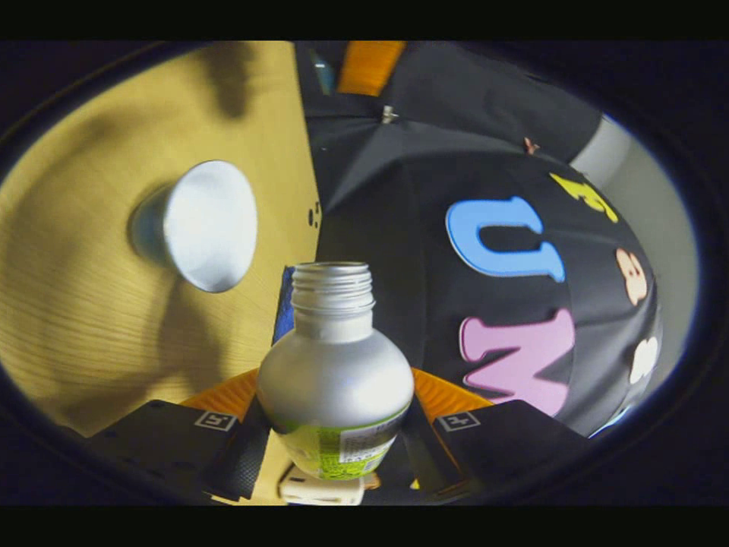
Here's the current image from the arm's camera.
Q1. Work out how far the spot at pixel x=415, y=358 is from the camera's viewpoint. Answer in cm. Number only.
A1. 51.7

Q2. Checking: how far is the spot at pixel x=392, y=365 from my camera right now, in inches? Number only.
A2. 3.7

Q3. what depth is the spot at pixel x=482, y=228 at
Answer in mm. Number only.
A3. 683

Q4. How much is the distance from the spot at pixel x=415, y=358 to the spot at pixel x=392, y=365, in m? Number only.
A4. 0.467

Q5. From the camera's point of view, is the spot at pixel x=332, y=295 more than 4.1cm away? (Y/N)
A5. Y

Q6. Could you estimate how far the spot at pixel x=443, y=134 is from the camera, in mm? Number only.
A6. 680

